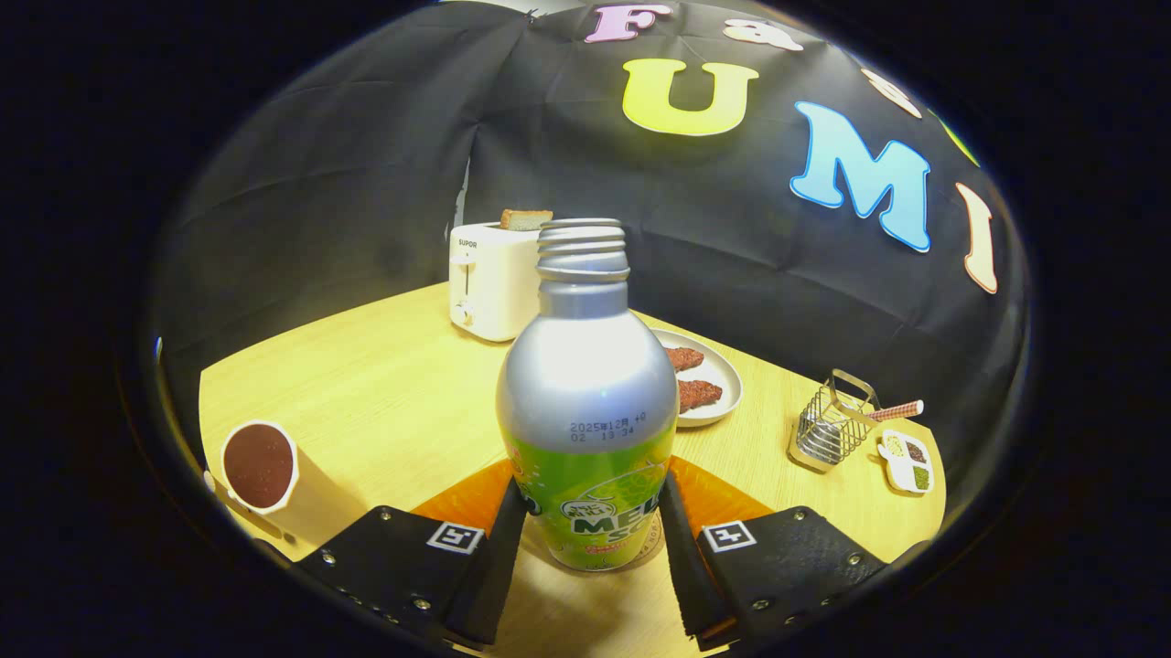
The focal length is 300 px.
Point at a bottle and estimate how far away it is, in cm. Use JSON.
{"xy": [585, 402], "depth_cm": 7.9}
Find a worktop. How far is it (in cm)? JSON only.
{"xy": [393, 402], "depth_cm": 28.6}
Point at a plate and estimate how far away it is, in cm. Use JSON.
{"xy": [722, 384], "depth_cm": 37.7}
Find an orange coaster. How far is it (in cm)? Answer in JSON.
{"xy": [463, 499], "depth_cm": 9.5}
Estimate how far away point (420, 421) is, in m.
0.270
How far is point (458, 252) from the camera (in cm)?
37.3
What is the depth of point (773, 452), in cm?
27.6
